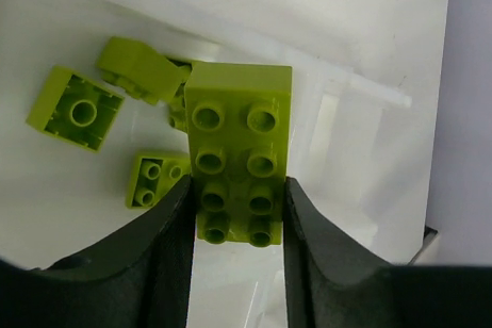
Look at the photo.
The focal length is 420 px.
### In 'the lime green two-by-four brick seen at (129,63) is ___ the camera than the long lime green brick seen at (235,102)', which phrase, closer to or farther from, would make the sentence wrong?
closer to

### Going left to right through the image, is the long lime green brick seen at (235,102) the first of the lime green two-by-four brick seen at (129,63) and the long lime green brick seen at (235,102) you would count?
no

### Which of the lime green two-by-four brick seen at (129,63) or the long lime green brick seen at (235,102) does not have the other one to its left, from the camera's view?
the lime green two-by-four brick

